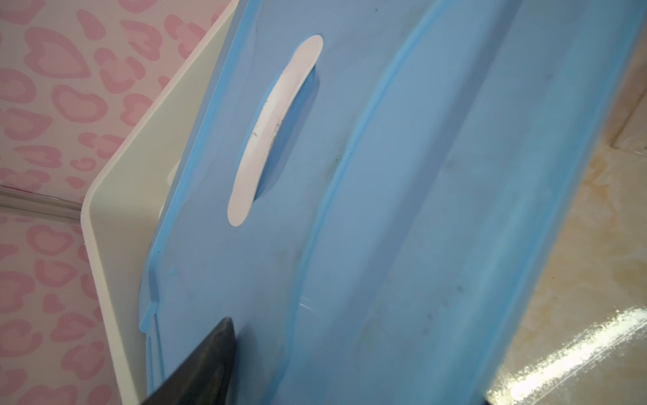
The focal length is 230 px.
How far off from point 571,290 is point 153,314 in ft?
1.171

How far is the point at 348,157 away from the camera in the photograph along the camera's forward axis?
82 mm

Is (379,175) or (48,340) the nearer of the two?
(379,175)

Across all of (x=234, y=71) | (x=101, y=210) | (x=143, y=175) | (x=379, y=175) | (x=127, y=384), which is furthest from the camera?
(x=143, y=175)

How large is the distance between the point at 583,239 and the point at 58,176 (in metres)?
0.851

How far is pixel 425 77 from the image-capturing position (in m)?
0.068

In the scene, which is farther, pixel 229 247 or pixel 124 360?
pixel 124 360

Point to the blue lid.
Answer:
[385, 210]

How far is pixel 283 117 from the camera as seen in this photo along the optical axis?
12.3cm

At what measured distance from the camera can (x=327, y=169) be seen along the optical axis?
3.47 inches

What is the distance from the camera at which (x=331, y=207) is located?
0.082m

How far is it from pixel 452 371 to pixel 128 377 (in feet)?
0.670

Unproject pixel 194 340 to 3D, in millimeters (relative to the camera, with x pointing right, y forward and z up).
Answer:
(-66, 124, -71)

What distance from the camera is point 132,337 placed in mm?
173

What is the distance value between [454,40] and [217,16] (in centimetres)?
51.3

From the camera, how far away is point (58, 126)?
16.62 inches

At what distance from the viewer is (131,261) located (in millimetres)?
214

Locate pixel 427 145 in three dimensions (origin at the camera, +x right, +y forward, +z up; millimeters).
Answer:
(31, 63, 14)
